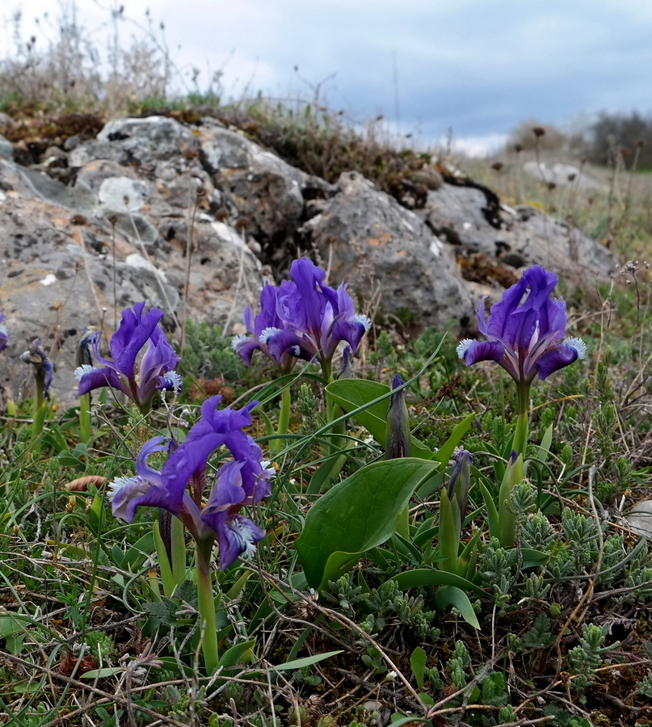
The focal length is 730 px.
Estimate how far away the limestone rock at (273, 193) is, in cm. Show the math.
Endpoints: (198, 128), (324, 199)
Real span ~ 16.9 cm
Apparent span = sqrt((324 - 198)**2 + (199 - 128)**2) = 145 px
Depth = focal length * real span / apparent span = 730 * 16.9 / 145 = 85.1 cm
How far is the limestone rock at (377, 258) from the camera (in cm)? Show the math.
Endpoints: (308, 204), (469, 320)
Real span ~ 21.2 cm
Apparent span = sqrt((469 - 308)**2 + (320 - 204)**2) = 198 px
Depth = focal length * real span / apparent span = 730 * 21.2 / 198 = 78.2 cm
